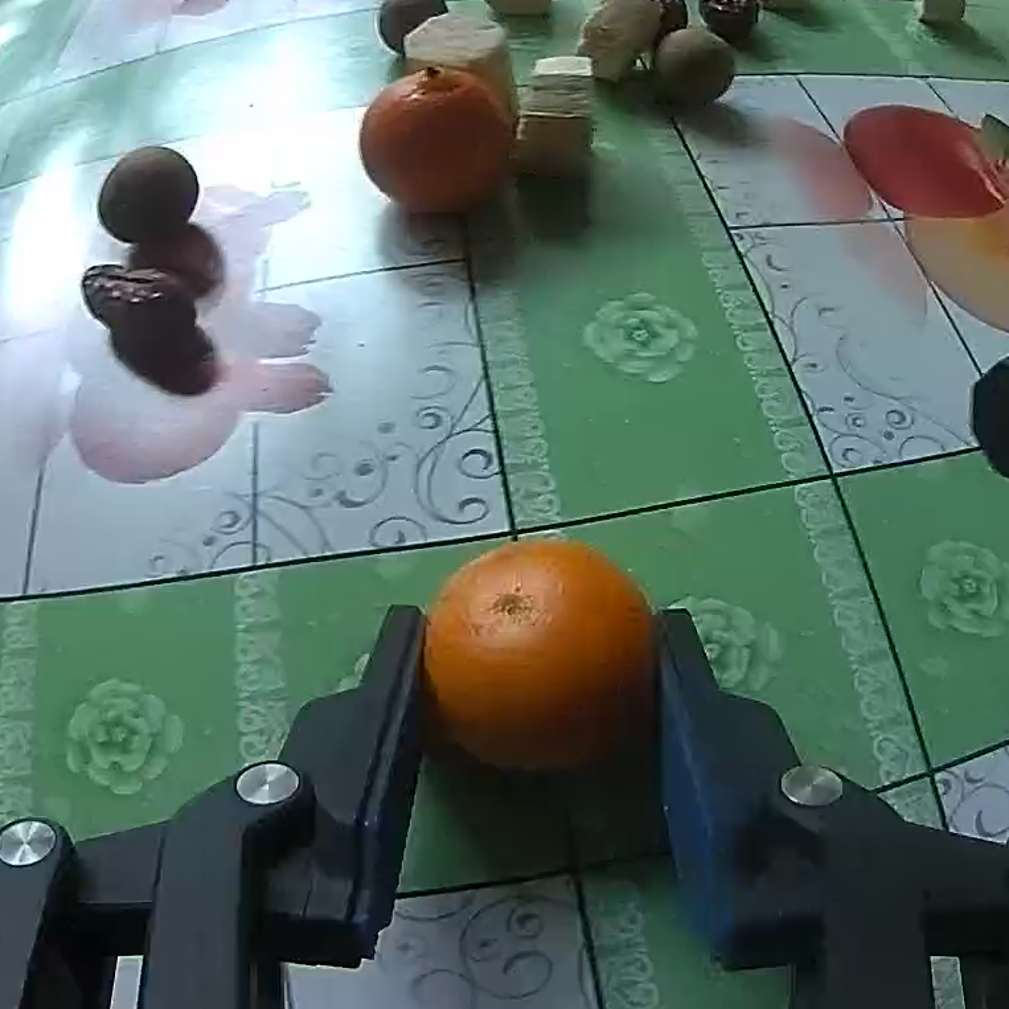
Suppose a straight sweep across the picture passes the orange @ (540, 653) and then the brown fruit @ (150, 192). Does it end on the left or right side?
left

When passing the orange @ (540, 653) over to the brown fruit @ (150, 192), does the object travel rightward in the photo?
no

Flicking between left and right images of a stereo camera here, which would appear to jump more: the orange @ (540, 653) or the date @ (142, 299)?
the orange

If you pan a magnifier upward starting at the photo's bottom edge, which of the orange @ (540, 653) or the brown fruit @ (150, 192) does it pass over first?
the orange

